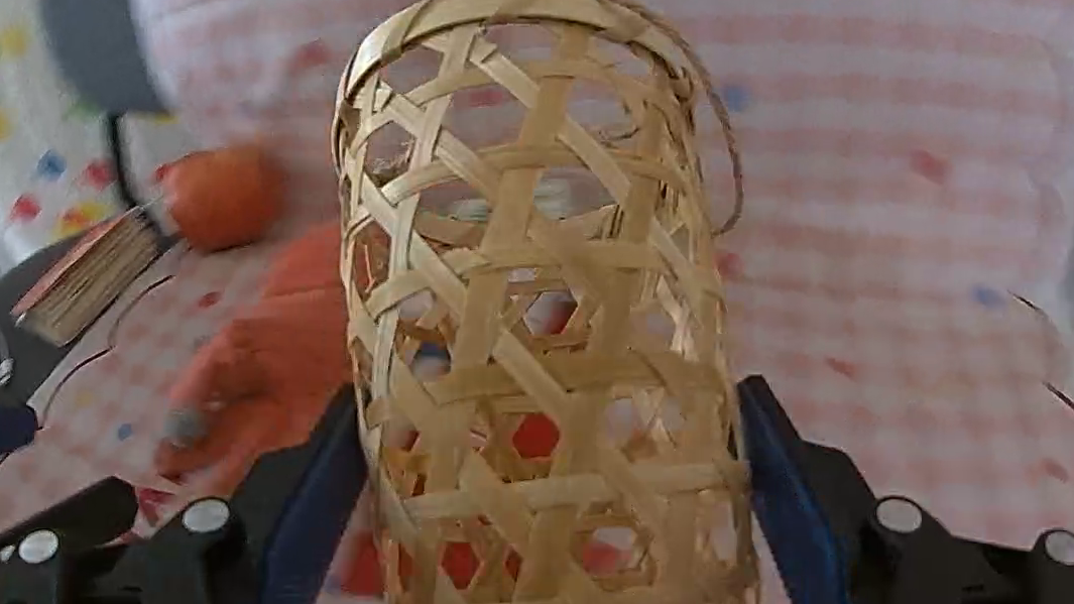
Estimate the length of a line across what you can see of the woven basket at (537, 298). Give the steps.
Real size: about 6.0 cm
Edge pixels: (362, 402), (725, 364)
Size in pixels = sqrt((725 - 362)^2 + (402 - 364)^2) = 365 px
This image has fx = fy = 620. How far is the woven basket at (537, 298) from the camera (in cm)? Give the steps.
Depth = focal length * real size / size in pixels = 620 * 6.0 / 365 = 10.2 cm
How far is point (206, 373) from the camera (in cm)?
23.7
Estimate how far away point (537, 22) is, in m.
0.11
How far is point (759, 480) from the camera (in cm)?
9.8
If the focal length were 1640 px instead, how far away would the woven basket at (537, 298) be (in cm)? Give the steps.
Depth = focal length * real size / size in pixels = 1640 * 6.0 / 365 = 27.0 cm
